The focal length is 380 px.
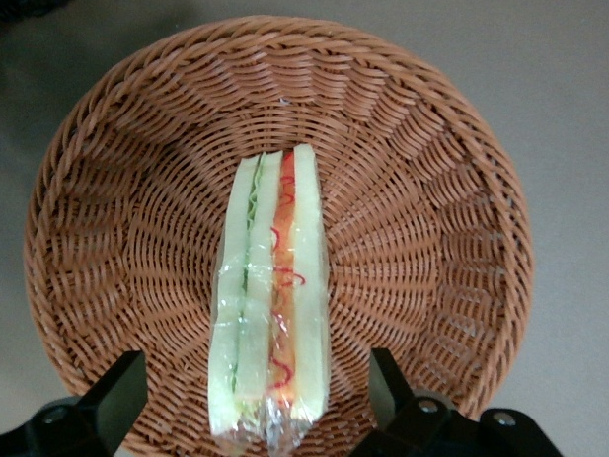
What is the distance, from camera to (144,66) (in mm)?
200

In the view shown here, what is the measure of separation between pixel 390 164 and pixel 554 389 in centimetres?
21.5

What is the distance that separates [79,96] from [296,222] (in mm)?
181

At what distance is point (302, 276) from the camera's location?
0.178m

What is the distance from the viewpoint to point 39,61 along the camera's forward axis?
25.5cm

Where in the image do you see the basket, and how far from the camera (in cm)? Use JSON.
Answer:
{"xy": [426, 240], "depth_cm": 25.0}

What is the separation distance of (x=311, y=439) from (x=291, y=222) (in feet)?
0.553

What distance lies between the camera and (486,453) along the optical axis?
95 mm

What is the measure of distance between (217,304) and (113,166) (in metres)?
0.119

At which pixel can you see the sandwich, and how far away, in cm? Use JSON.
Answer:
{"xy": [271, 289], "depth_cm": 17.5}

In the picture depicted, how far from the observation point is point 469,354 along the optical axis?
0.234 m

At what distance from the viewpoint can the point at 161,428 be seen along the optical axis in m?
0.255

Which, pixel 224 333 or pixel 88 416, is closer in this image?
pixel 88 416

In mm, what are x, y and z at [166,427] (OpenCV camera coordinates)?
(-94, 135, 257)

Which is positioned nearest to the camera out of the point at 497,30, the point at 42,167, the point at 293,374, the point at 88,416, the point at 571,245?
the point at 88,416

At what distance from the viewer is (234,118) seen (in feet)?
0.804

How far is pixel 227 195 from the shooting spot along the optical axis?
25.1cm

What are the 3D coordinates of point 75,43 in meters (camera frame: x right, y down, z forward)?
(-0.149, -0.120, 0.252)
